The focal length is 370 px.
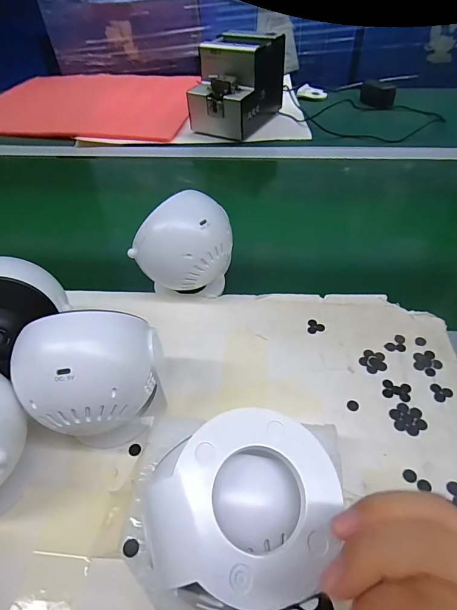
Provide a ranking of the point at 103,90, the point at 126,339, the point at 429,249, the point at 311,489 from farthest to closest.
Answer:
the point at 429,249 → the point at 103,90 → the point at 126,339 → the point at 311,489

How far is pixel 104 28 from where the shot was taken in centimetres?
96.8

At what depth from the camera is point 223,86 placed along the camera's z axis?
69.7 cm

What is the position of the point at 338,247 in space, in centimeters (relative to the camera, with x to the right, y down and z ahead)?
(37.9, -19.8, 127.2)

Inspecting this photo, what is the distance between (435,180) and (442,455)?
105.9 centimetres

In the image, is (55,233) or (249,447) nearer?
(249,447)

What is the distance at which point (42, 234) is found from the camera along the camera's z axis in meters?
1.25

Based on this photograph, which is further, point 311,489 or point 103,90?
point 103,90

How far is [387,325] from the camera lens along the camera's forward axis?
1.311 feet

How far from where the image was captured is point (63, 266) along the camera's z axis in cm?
133.3

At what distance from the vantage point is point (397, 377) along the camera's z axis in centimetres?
35.8

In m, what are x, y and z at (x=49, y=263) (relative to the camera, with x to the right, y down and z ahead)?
(-0.629, -0.145, 1.294)

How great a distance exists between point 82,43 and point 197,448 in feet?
3.91

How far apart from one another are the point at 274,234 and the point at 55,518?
108.7 centimetres

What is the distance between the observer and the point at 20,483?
30.7cm

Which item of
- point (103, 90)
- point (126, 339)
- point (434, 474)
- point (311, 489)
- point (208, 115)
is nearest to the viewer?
point (311, 489)

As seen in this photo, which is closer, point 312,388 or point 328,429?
point 328,429

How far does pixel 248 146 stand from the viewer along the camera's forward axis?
2.447 feet

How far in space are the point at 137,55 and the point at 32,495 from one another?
1.10 meters

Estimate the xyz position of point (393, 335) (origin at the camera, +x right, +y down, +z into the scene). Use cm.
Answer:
(17.4, 3.2, 39.1)

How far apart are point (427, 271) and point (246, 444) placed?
1.19m

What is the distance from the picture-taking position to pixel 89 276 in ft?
4.57

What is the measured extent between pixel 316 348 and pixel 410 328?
0.10 metres
